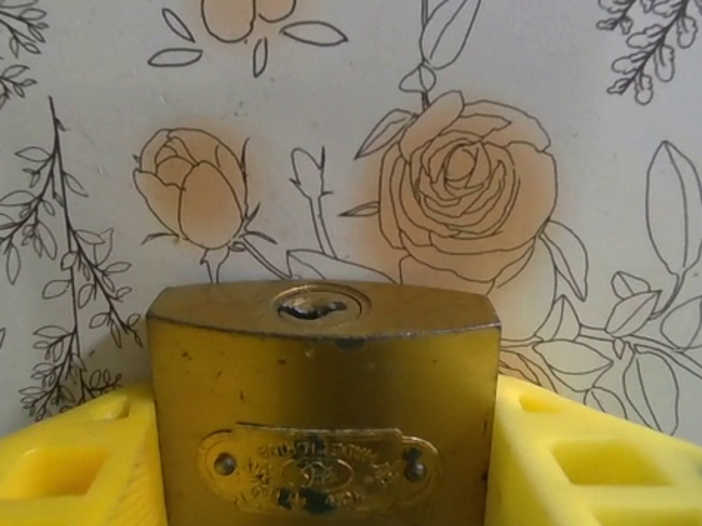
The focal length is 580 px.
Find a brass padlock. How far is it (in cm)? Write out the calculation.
Position in the image: (323, 409)
Edge pixels: (157, 417), (492, 417)
Size in pixels = 492 - 157 = 335 px
Actual size ~ 4.6 cm
Depth = focal length * actual size / size in pixels = 580 * 4.6 / 335 = 8.0 cm
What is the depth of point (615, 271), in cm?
8.6
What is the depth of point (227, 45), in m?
0.080
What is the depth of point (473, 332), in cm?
7.5
